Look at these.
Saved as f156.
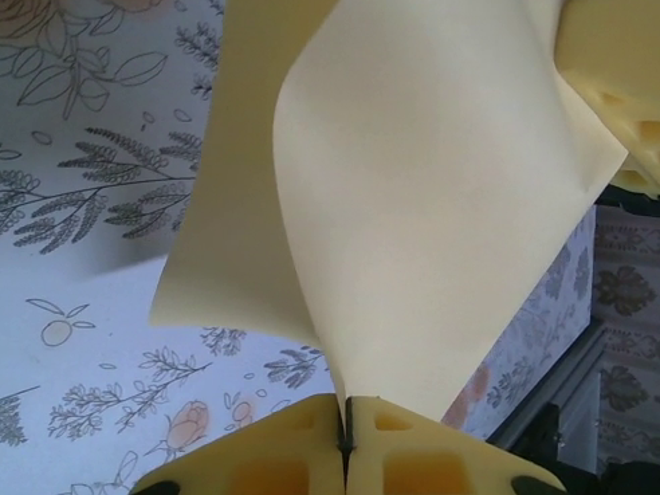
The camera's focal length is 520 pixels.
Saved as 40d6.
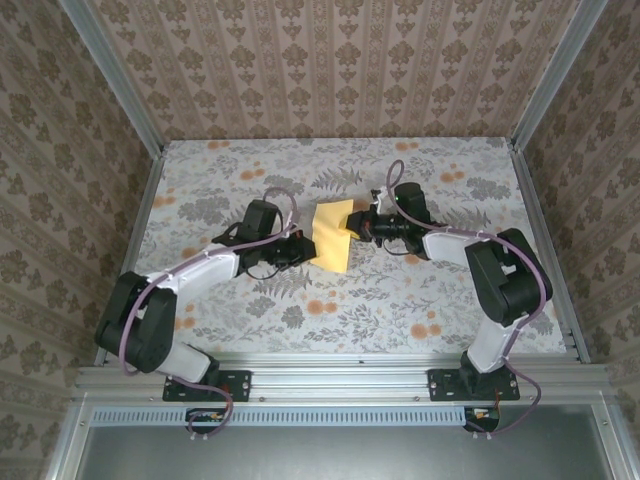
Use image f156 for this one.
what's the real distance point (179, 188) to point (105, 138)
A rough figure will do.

roughly 31mm

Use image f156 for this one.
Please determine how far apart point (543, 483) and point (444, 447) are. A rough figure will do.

That's roughly 13mm.

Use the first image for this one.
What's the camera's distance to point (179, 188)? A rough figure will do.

Roughly 185mm.

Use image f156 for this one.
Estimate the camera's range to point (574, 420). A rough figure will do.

Close to 624mm.

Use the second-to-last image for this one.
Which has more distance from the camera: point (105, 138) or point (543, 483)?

Point (105, 138), by depth.

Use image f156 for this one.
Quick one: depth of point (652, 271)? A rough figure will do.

I'd estimate 632mm.

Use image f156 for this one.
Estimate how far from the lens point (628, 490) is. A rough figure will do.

It's about 403mm away.

